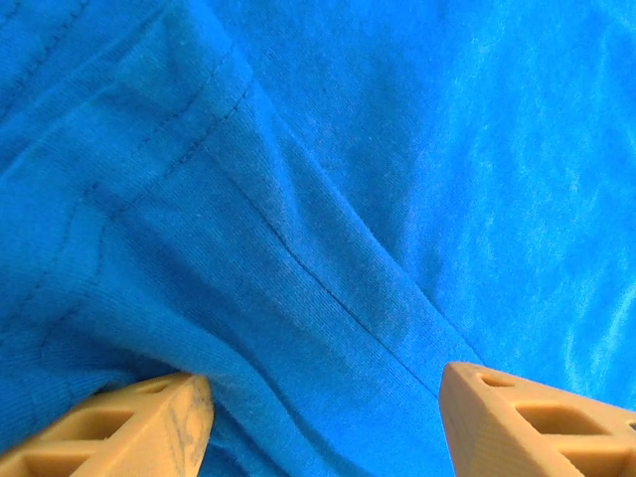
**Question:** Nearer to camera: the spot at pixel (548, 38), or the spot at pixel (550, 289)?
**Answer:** The spot at pixel (548, 38).

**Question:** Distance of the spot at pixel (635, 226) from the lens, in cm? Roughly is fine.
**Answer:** About 17 cm.

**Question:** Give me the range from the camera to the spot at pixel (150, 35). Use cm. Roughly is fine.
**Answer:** About 7 cm.

